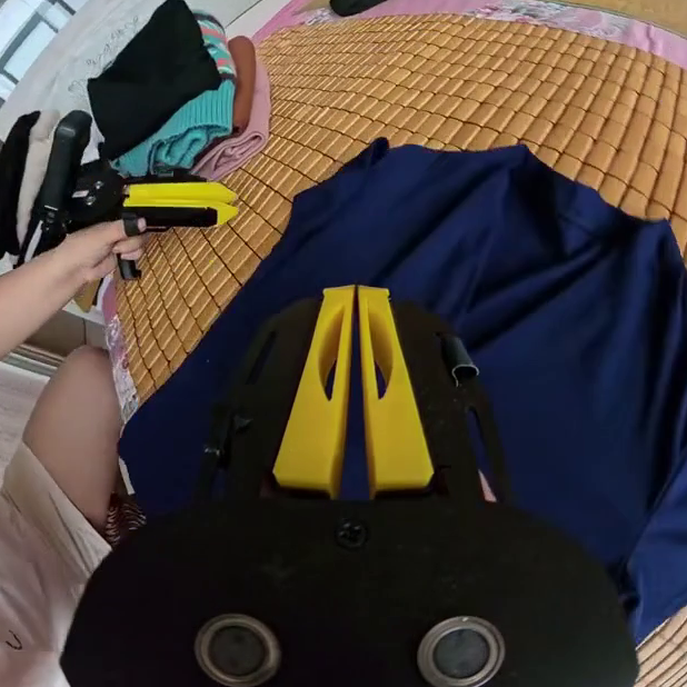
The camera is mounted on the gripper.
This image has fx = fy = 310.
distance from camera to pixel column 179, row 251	455 millimetres
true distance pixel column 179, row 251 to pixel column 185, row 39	347 millimetres
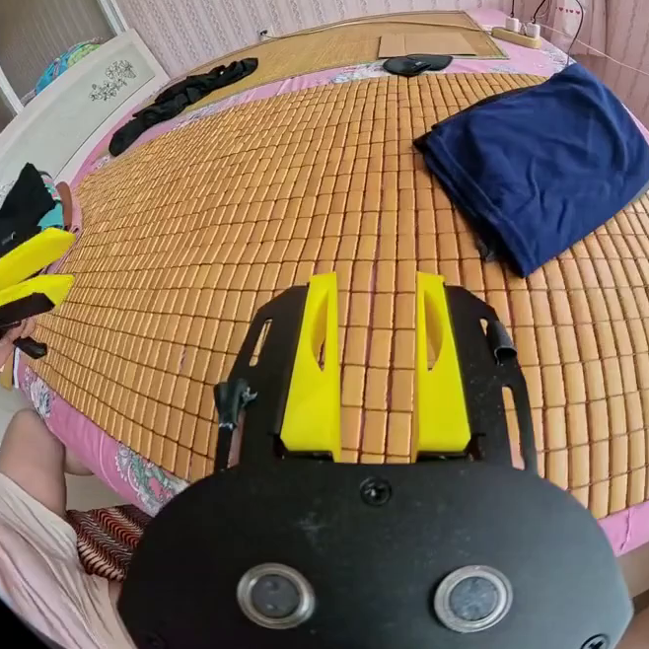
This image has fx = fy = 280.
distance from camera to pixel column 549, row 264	238 millimetres
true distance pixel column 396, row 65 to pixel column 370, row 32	541 millimetres
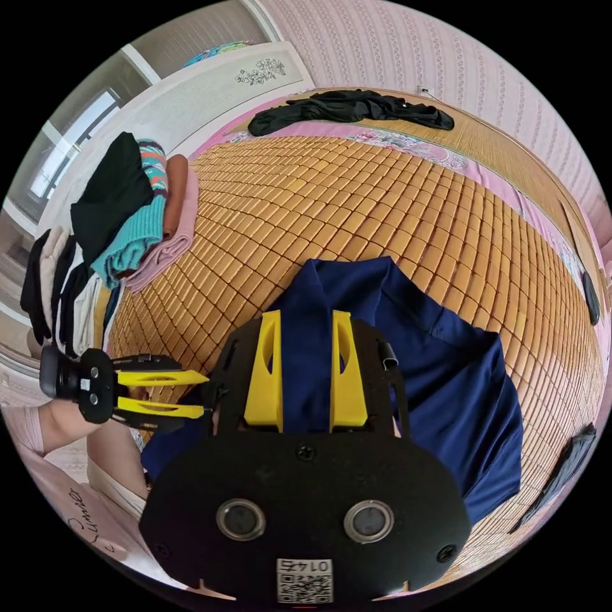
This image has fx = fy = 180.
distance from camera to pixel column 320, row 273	213 millimetres
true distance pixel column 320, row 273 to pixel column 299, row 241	70 millimetres
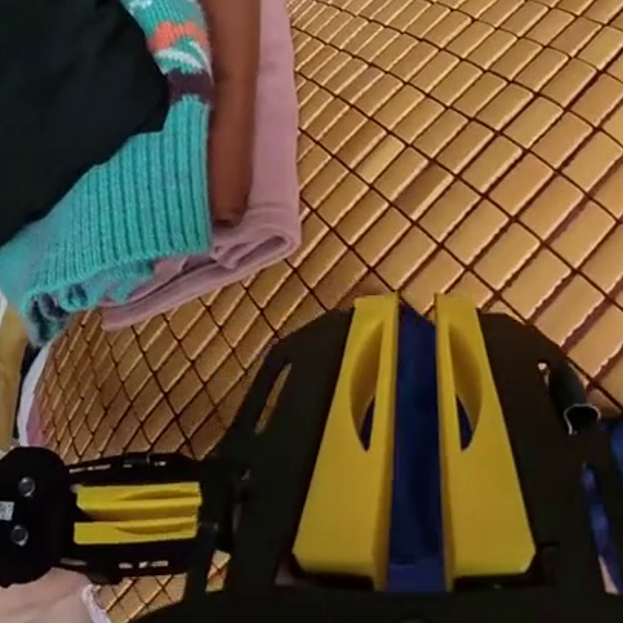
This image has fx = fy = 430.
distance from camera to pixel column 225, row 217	269 millimetres
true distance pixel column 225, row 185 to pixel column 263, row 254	58 millimetres
